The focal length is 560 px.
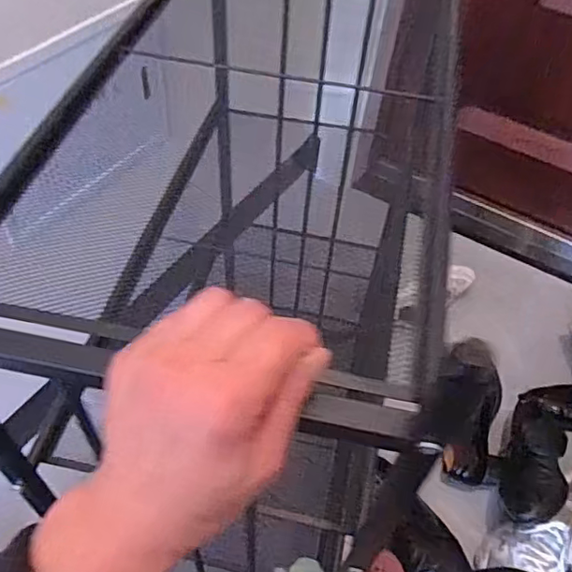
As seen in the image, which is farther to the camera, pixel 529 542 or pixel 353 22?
pixel 529 542

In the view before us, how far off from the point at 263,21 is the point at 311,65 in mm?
79

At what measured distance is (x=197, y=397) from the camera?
0.687 feet

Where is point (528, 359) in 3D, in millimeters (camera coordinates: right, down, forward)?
(504, 163, 1185)

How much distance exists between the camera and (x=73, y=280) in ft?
2.71

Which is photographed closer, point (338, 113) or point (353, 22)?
point (353, 22)

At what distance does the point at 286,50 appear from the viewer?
2.444 ft

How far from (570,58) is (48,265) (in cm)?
106.6

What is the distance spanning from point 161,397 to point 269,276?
2.643 feet

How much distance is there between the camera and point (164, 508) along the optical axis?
20.8 centimetres

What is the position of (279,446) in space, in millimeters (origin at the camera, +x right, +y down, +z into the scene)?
(-4, 70, 234)

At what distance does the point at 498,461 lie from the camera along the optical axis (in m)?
0.92

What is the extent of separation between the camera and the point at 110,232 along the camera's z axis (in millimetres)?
867

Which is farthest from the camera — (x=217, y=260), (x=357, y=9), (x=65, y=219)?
(x=217, y=260)

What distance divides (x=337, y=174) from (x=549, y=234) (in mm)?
775

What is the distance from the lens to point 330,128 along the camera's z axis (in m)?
0.81

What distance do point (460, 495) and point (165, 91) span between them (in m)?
0.79

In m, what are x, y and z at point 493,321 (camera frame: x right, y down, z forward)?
(0.446, 0.086, 1.230)

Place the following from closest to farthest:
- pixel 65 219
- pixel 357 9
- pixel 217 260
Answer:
1. pixel 357 9
2. pixel 65 219
3. pixel 217 260

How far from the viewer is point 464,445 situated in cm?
93.3

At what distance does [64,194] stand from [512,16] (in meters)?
0.94

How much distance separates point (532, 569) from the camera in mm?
791
